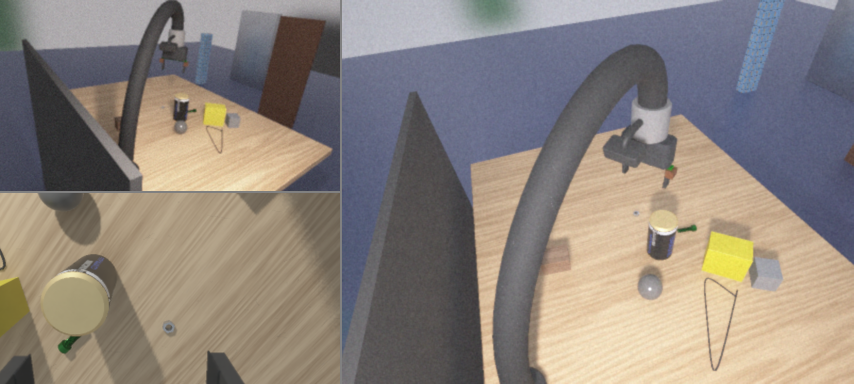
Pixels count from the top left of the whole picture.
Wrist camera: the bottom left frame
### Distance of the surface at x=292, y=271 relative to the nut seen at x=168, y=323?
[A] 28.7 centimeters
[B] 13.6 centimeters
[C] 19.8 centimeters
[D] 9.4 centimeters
[C] 19.8 centimeters

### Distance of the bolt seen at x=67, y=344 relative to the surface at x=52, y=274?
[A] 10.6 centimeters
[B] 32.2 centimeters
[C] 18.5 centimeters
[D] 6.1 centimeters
[A] 10.6 centimeters

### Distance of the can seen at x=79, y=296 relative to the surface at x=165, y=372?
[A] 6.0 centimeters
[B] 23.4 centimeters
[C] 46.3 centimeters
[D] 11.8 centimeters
[B] 23.4 centimeters

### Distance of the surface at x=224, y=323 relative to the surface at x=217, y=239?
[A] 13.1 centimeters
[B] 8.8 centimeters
[A] 13.1 centimeters

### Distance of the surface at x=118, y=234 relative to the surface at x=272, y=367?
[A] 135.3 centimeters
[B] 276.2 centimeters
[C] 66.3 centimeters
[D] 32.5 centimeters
[D] 32.5 centimeters

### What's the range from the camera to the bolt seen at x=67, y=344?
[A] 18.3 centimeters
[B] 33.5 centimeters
[B] 33.5 centimeters

